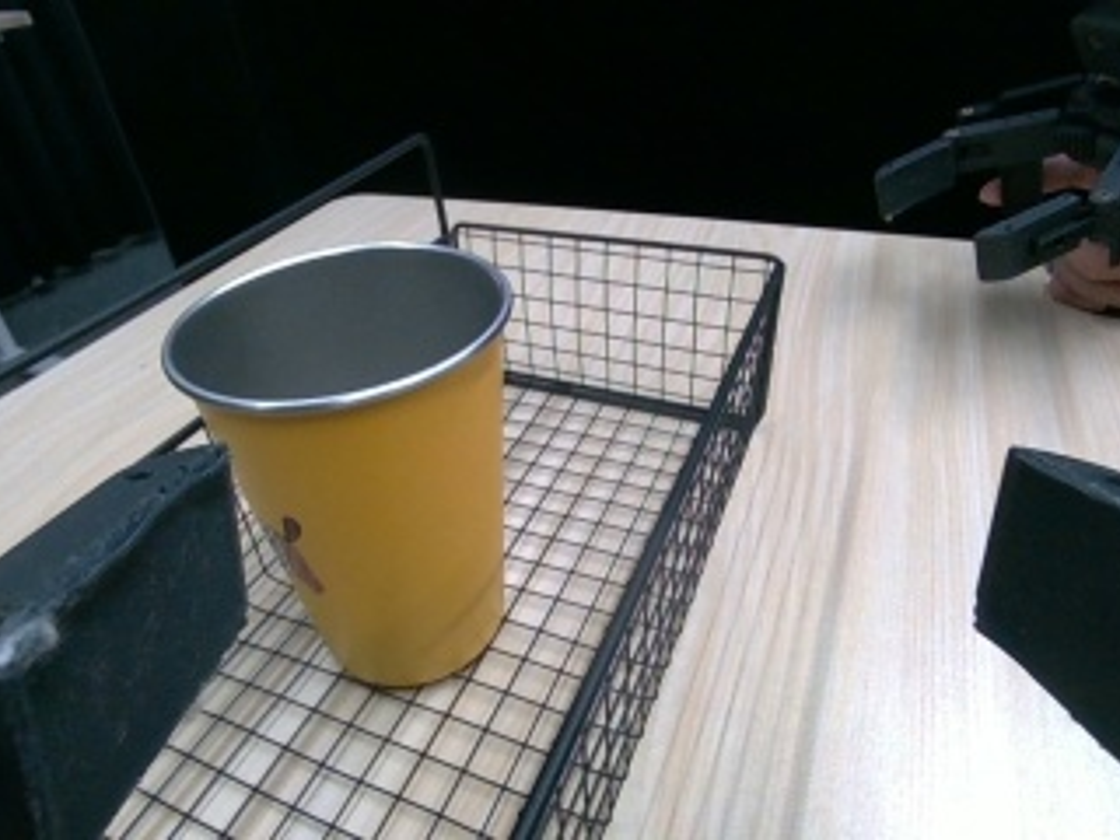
Give me the width of the cup, please. [m]
0.068 m.
Work out how long the cup is. [m]
0.120 m.
How far away from the viewer does the cup sit? [m]
0.170 m.
